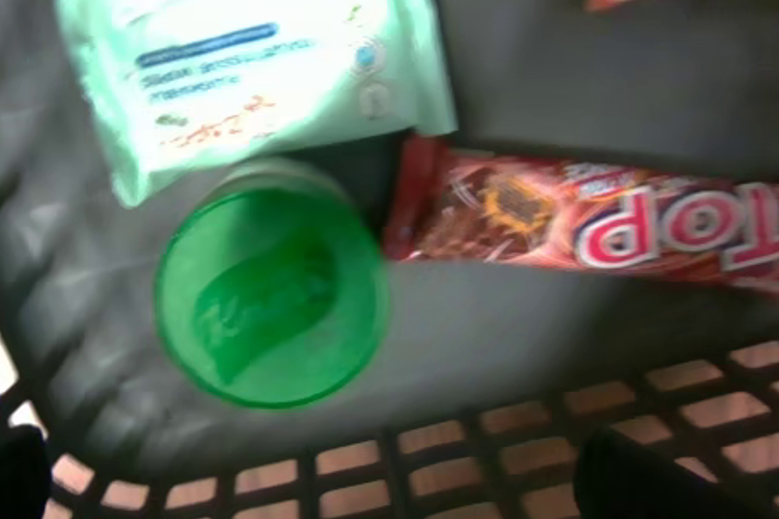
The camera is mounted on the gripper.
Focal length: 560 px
In the frame, which way do you look from the red wrapper at (554,215) to find the pale green packet at (253,54): down or up?
Answer: Up.
Relative to the red wrapper at (554,215), is the gripper on the right or the left in this photo?
Answer: Left.
Given that the pale green packet at (253,54) won't move, must the red wrapper at (554,215) go left or right to reach it?
Answer: Left.
